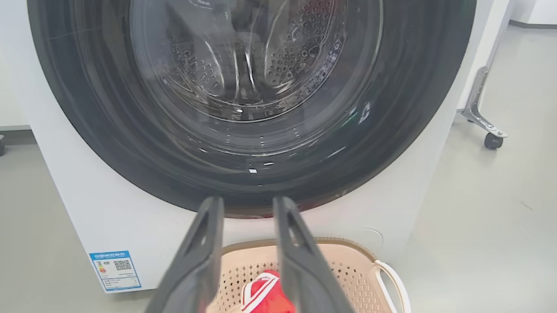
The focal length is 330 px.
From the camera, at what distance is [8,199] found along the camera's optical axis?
758 mm

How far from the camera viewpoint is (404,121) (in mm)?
409

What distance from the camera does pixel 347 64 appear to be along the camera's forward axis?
1.413ft

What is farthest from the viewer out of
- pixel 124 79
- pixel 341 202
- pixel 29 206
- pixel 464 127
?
pixel 464 127

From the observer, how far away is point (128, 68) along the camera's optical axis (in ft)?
1.159

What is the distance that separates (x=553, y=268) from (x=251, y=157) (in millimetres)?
683

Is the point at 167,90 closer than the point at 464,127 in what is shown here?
Yes

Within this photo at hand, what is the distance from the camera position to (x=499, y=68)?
183.9 cm

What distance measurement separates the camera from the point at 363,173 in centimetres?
43.7

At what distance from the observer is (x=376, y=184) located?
1.683ft

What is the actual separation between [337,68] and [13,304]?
2.241 ft

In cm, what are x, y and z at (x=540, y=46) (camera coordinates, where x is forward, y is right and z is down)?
(228.4, 176.3, -74.4)

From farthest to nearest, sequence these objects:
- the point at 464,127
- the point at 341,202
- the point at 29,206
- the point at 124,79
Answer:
the point at 464,127, the point at 29,206, the point at 341,202, the point at 124,79

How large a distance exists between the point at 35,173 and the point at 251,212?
2.518 feet

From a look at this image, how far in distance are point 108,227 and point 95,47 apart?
272 mm

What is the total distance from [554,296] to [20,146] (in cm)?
141.2

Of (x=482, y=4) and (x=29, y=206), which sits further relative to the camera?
(x=29, y=206)

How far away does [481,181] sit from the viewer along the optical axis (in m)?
0.944

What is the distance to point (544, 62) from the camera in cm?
195.6

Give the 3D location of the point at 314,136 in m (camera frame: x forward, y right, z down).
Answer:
(0.444, 0.049, -0.026)

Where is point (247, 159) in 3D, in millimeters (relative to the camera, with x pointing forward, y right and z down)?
(427, -39, 6)

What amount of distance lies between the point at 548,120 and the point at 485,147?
416 millimetres
